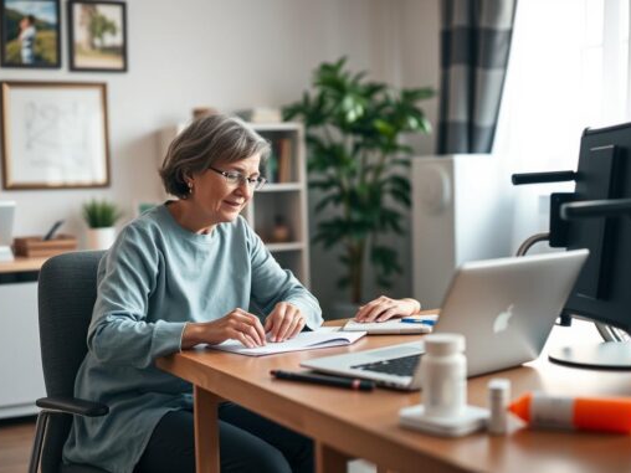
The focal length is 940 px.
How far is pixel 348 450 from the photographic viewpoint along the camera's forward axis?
1.28 meters

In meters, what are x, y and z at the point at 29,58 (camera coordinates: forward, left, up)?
(4.53, 1.40, 0.87)

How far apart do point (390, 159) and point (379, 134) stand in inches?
22.6

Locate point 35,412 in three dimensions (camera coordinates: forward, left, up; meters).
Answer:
(4.14, 1.25, -0.79)

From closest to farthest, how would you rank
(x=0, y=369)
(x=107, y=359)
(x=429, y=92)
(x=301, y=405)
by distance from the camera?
(x=301, y=405) → (x=107, y=359) → (x=0, y=369) → (x=429, y=92)

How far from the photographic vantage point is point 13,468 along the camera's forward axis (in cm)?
349

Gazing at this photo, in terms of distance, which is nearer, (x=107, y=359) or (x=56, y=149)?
(x=107, y=359)

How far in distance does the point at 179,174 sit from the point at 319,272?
10.8 ft

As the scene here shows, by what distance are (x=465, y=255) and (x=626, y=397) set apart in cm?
308

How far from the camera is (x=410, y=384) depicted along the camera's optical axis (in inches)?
56.4

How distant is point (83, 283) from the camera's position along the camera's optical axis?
2074mm

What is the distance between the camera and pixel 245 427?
6.84ft

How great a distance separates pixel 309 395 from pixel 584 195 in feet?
2.36

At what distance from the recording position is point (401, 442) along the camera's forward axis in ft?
3.86

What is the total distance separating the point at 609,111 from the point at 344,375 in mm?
2833

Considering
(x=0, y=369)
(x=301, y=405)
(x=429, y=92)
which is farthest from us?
(x=429, y=92)

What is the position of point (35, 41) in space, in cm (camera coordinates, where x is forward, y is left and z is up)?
(454, 137, 96)

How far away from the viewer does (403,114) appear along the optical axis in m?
4.83

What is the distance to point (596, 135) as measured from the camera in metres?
1.82

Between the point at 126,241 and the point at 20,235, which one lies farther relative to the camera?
the point at 20,235

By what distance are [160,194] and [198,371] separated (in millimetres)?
3249

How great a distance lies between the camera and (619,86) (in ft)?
12.9
